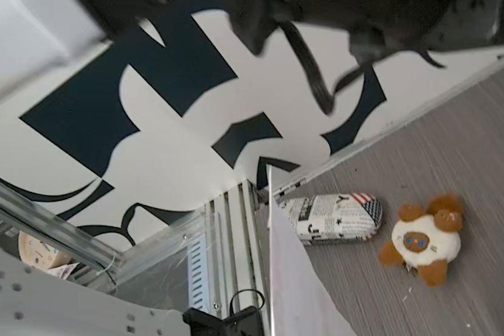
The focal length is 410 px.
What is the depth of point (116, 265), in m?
0.75
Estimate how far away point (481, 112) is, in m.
0.53
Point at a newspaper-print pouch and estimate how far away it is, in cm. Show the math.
Location: (335, 217)
Edges: (331, 193), (334, 241)
Apparent size = sqrt((334 - 331)^2 + (241 - 193)^2) = 48 px
Physical size: about 6.0 cm
Depth = focal length * physical size / apparent size = 410 * 6.0 / 48 = 51.2 cm
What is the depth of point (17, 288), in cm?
28.4
